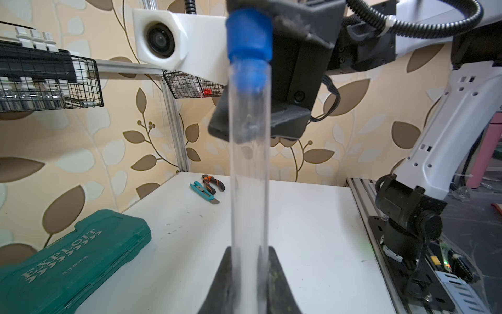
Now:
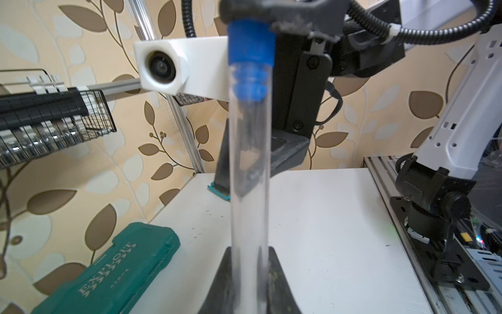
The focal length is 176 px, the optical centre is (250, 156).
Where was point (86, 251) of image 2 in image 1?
[42, 233]
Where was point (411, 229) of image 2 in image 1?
[386, 247]
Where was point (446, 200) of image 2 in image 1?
[421, 218]
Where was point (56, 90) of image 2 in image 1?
[46, 48]
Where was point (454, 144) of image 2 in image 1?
[430, 165]
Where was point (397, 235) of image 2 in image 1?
[372, 251]
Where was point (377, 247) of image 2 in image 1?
[353, 261]
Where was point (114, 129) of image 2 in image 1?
[101, 104]
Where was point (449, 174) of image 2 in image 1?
[425, 193]
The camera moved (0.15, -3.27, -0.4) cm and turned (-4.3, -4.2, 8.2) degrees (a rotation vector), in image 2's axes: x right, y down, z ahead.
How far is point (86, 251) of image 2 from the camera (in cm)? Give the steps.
Match in image 1: (42, 233)
Lens distortion: small, but non-square pixels can throw off triangulation
Depth by eye ~ 46.8 cm
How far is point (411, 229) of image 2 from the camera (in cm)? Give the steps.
Match in image 1: (386, 247)
Lens distortion: small, but non-square pixels can throw off triangulation
Depth by eye ~ 35.0 cm
